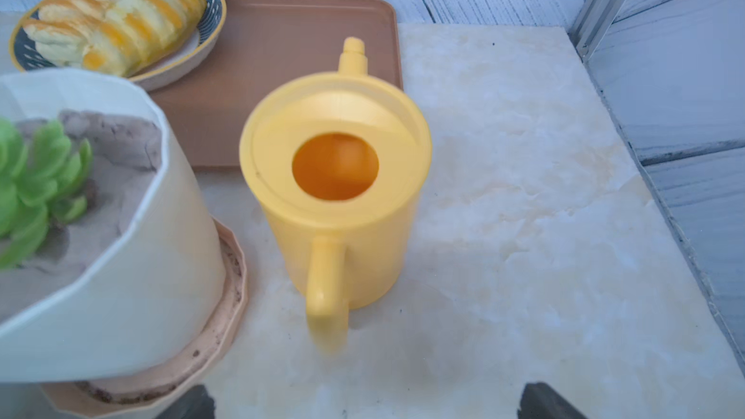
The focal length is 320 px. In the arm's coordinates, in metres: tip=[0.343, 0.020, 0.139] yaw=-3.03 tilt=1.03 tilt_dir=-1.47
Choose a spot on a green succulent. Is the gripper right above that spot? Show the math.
Green succulent: at (4, 189)
Where the gripper would land: (366, 409)
Offset right in the picture ≈ -0.144 m
Offset up in the picture ≈ 0.061 m
Picture right, in the arm's axes = (cos(yaw), sin(yaw)) = (cos(-3.03), sin(-3.03)) = (-0.994, -0.111)
Picture up, in the arm's axes = (-sin(yaw), cos(yaw)) = (0.111, -0.994)
Move = offset right × picture right + offset up × picture up = -0.144 × (-0.994, -0.111) + 0.061 × (0.111, -0.994) = (0.150, -0.045) m
Goal = tip + move = (0.343, 0.020) + (0.150, -0.045) = (0.493, -0.025) m
Distance to move = √(0.150² + (-0.045)²) = 0.157 m
Lined up (within 0.02 m)? 0.157 ≥ 0.02, so no
